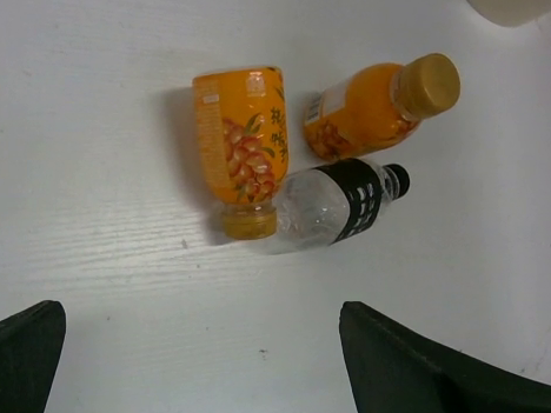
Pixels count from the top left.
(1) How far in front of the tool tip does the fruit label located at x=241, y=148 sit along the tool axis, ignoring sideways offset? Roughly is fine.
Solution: 17 cm.
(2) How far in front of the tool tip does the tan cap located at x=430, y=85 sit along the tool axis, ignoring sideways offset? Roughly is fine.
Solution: 20 cm.
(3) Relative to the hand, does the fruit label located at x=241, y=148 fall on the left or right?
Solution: Right.
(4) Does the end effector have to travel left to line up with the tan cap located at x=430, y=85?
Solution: No.
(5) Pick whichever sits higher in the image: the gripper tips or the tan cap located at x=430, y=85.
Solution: The tan cap located at x=430, y=85.
